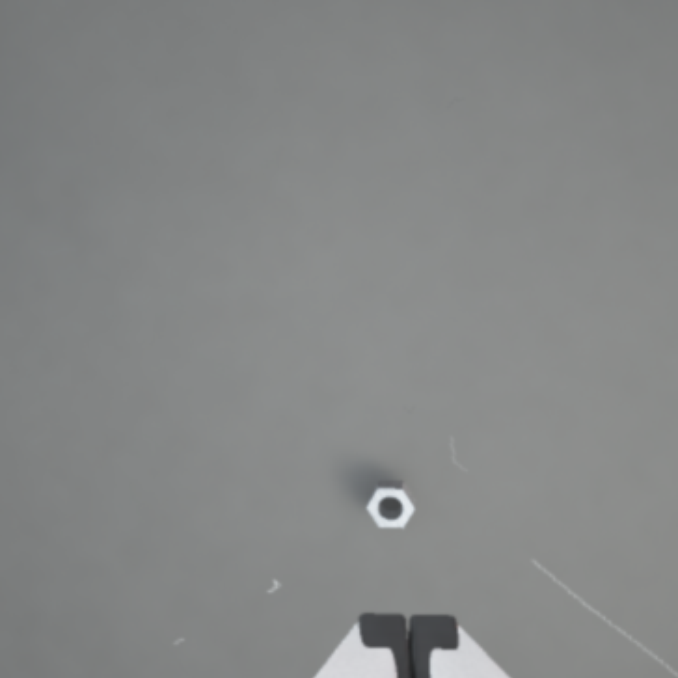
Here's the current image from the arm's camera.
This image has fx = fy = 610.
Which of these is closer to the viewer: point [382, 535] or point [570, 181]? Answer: Point [570, 181].
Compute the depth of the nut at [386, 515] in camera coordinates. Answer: Approximately 0.189 m.
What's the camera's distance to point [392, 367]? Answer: Approximately 0.184 m.
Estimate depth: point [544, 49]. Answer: Approximately 0.162 m.
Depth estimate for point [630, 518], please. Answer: Approximately 0.181 m.
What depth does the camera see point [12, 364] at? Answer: Approximately 0.204 m.
